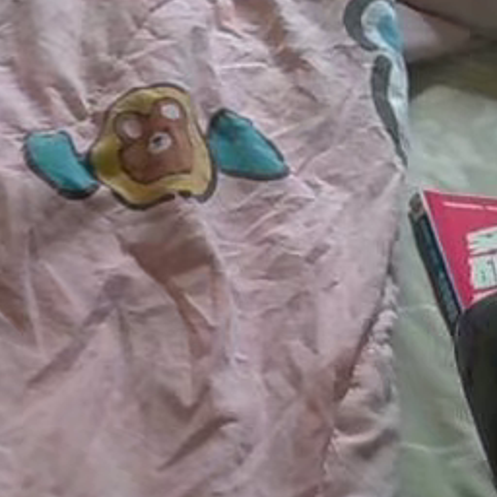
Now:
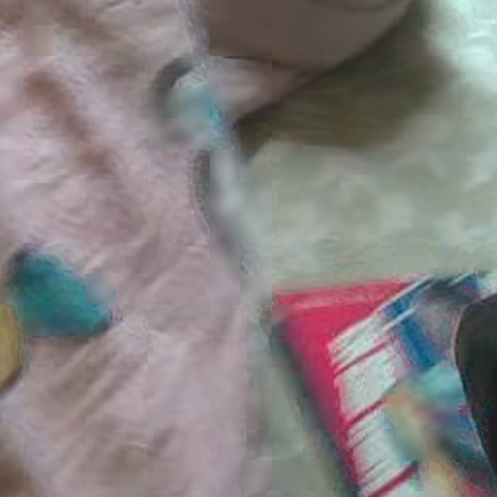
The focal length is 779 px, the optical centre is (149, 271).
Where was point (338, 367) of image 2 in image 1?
[473, 252]
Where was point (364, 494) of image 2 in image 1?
hidden
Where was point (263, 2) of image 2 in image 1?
out of view
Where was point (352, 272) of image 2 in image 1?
[496, 192]
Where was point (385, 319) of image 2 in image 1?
out of view
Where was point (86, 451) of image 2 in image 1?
[256, 252]
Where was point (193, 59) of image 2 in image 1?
out of view
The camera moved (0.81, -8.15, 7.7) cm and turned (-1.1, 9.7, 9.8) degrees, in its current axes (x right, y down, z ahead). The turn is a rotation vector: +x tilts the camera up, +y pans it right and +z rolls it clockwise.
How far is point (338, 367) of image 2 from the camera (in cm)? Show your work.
In image 1: (473, 252)
Lens distortion: small
Corrected for the turn = (473, 252) rotated by (1.1, -9.7, -9.8) degrees = (319, 197)
Disparity in y = 197 - 367 = -170 px
Pixels from centre = 197 - 271 = -74 px
Depth = (focal length * move down - pixels from centre * move ahead) / disparity = (779 * (-8.15) - (-74) * 7.7) / (-170) = (-6348.85 - (-569.8)) / (-170) = -5779.05 / (-170) = 34.0 cm
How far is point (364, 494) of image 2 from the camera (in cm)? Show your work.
In image 1: hidden, so can't triangulate
Depth ~ 30.0 cm
